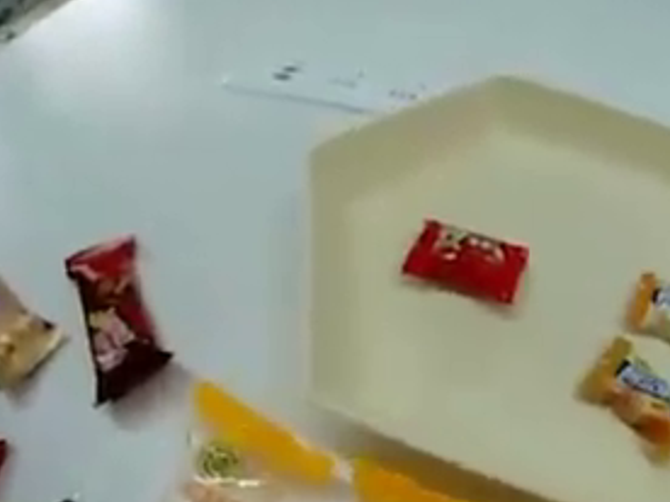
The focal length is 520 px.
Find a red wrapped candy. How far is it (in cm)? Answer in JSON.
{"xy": [464, 258], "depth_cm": 19.2}
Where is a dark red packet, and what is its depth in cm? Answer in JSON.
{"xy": [112, 314], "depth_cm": 18.5}
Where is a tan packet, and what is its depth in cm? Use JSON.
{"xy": [3, 326], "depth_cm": 18.2}
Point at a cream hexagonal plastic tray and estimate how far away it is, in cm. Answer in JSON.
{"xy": [557, 299], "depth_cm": 19.2}
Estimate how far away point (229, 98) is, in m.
0.293
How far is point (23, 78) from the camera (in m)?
0.367
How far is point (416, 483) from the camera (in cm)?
15.7
